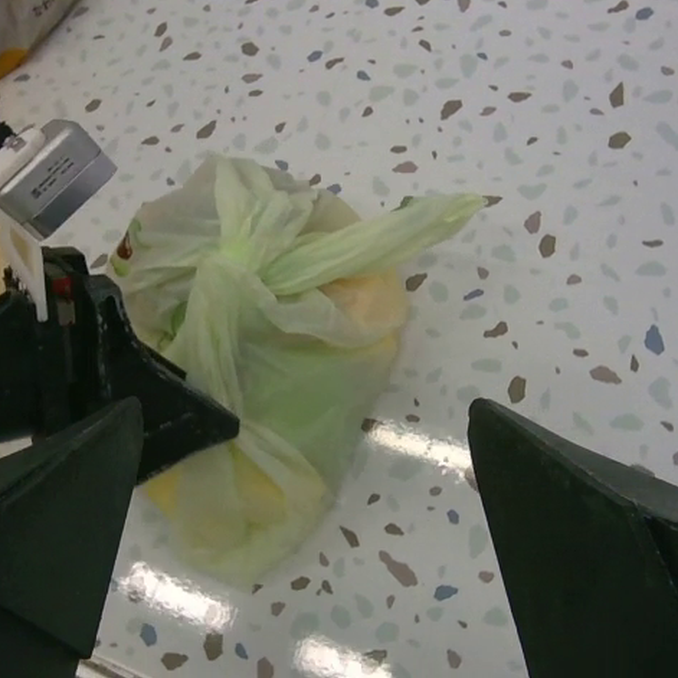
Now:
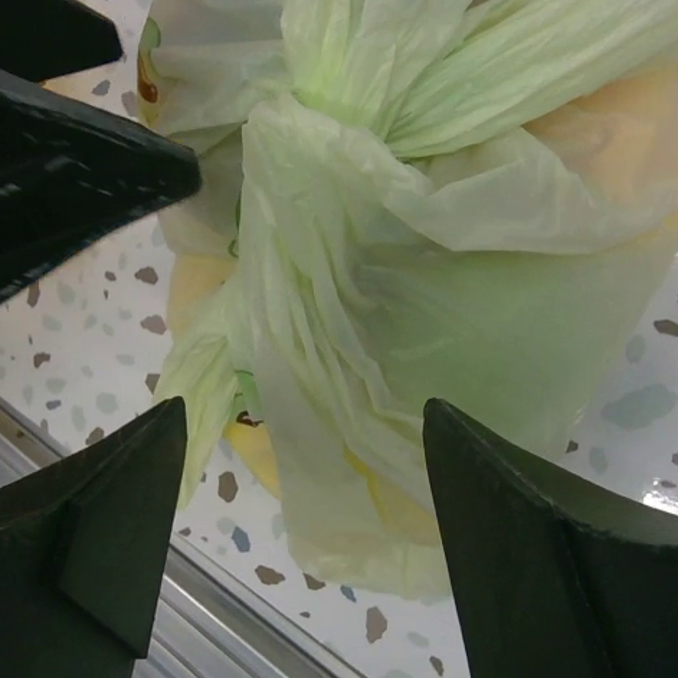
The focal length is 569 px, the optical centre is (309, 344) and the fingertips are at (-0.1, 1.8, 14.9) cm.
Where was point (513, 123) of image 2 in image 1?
[313, 284]
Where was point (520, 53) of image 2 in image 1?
[316, 256]
